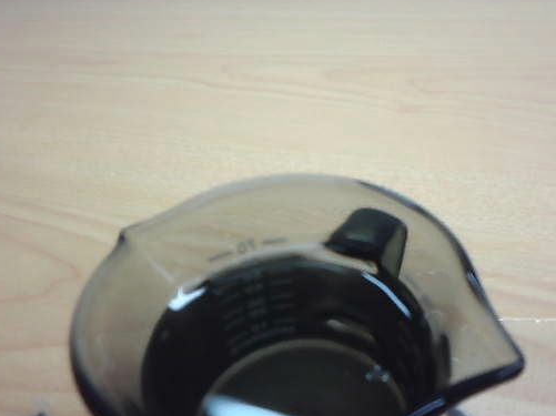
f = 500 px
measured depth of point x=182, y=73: 32.2cm.
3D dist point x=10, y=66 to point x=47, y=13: 13.4cm.
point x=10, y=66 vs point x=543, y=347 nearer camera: Point x=543, y=347.
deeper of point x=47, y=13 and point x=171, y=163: Point x=47, y=13.
